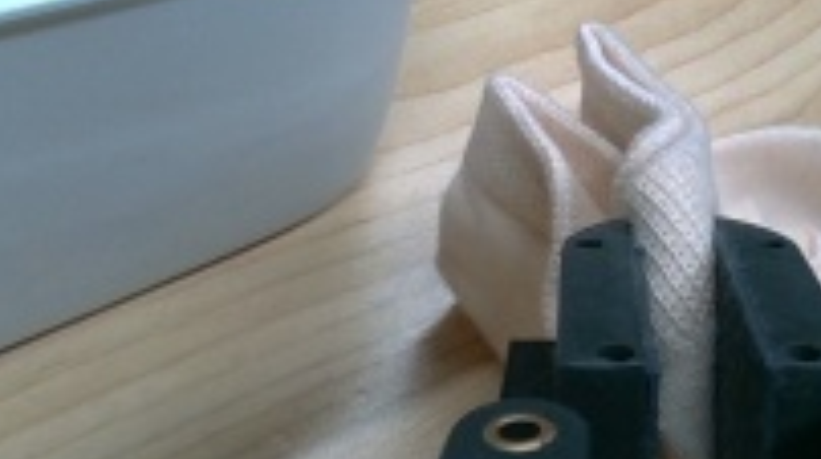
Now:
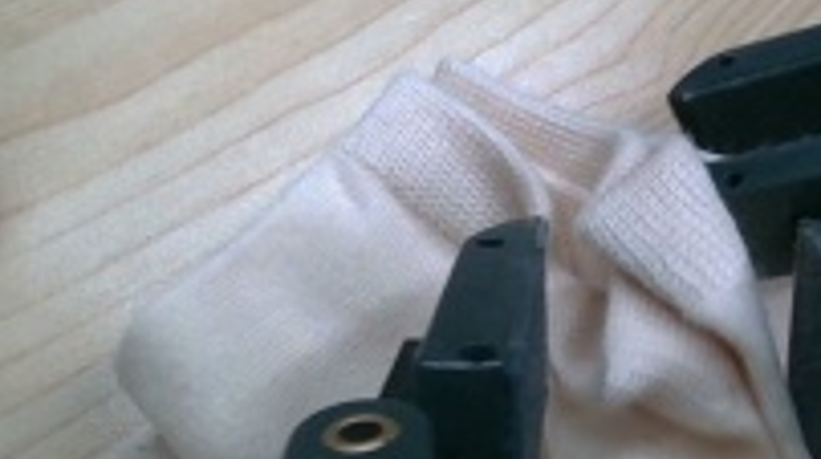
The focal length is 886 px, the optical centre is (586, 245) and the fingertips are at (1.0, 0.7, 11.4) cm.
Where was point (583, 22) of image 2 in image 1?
[769, 85]
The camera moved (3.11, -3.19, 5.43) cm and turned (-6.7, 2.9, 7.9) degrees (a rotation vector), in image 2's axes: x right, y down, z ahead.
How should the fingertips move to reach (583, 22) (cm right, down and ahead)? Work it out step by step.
Match in image 1: (769, 85)
Lens distortion: small
With the camera's turn undone = (769, 85) rotated by (6.7, -2.9, -7.9) degrees = (696, -44)
Disparity in x = 696 - 583 = 113 px
Pixels from centre = 696 - 586 = 110 px
Depth = (focal length × move right - pixels from centre × move ahead) / disparity = (886 × 3.11 - 110 × 5.43) / 113 = (2755.46 - 597.3) / 113 = 2158.16 / 113 = 19.1 cm
Right of the camera = (x - centre x) × depth / focal length = (583 - 586) × 19.1 / 886 = -0.1 cm
Down from the camera = (y - centre y) × depth / focal length = (22 - 245) × 19.1 / 886 = -4.8 cm
From the fingertips = (right, down, depth) - fingertips = (-0.1, -4.8, 19.1) - (1.0, 0.7, 11.4) = (-1.1, -5.5, 7.7) cm
Would the fingertips close on that exact spot? no
